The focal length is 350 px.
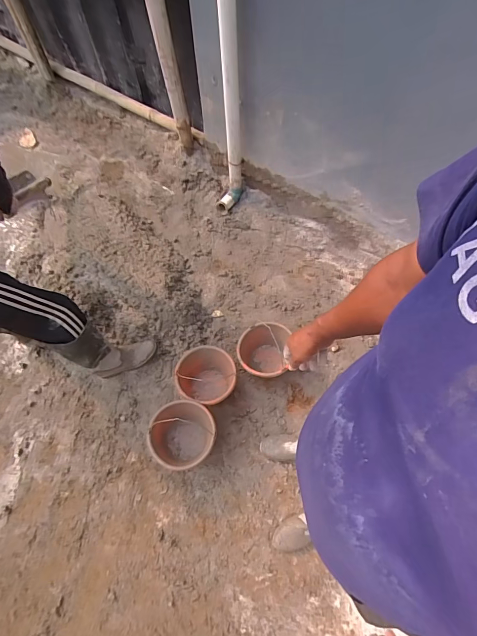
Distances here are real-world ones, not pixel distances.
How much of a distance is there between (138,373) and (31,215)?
1.278 m

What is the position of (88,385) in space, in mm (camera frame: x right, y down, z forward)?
(-658, 307, 1598)

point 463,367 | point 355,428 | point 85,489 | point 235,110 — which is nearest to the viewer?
point 463,367

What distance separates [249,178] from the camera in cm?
193.8

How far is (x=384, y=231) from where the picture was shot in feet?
5.204

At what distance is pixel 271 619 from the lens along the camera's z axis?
43.58 inches

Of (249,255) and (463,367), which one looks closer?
(463,367)

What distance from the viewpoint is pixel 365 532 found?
27.9 centimetres

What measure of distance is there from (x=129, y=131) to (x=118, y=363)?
63.07 inches

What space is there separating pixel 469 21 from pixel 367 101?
1.068 feet

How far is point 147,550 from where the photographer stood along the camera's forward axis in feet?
4.064

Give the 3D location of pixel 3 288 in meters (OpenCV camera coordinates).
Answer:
(-0.681, -0.078, 1.099)

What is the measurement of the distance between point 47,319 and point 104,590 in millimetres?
965

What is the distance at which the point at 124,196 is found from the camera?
226.8cm

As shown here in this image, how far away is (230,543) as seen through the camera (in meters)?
1.229

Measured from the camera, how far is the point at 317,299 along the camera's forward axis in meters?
1.729

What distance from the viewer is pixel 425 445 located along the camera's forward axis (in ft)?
0.722

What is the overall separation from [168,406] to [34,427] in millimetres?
627

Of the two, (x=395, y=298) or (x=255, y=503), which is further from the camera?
(x=255, y=503)

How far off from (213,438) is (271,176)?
131.2 cm

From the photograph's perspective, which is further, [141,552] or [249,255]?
[249,255]

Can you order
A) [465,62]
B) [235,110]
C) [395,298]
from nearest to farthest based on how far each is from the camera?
[395,298], [465,62], [235,110]

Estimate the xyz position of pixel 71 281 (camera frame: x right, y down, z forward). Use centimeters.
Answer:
(-78.4, -16.1, 176.0)
